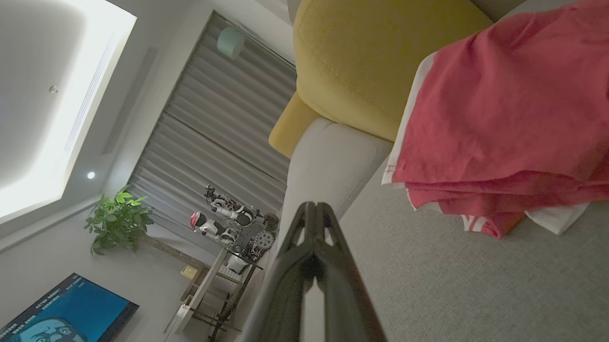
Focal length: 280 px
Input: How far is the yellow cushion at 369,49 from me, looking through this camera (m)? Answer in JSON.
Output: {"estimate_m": 0.57}
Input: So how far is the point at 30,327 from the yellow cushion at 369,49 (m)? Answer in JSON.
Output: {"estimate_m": 3.13}
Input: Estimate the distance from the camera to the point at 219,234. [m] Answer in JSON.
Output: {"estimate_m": 3.79}
